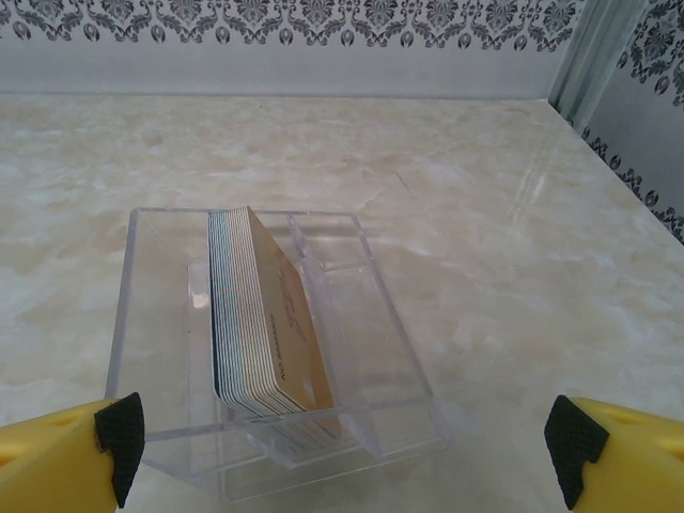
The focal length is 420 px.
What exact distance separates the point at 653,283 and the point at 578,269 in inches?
1.75

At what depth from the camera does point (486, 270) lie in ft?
0.830

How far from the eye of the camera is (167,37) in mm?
398

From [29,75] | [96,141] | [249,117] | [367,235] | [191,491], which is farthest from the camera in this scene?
[29,75]

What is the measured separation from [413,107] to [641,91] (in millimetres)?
208

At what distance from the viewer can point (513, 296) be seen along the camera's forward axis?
23.9cm

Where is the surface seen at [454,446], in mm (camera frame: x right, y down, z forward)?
(48, 79, 177)

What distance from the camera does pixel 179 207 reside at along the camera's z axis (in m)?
0.279

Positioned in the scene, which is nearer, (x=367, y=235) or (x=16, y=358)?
(x=16, y=358)

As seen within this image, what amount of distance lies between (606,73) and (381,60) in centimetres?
22.8

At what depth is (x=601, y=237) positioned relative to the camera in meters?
0.281

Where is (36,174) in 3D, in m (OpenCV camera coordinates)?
(-0.217, -0.062, 0.296)

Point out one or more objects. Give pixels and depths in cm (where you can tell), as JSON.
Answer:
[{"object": "credit cards", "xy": [262, 321], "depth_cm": 13.2}, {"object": "clear plastic tray", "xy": [385, 321]}]

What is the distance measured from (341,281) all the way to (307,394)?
0.353ft

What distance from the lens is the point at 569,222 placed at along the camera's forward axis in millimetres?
291

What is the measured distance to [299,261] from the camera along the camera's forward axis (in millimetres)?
251

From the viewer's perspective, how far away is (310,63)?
423 mm

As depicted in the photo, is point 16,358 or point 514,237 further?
point 514,237
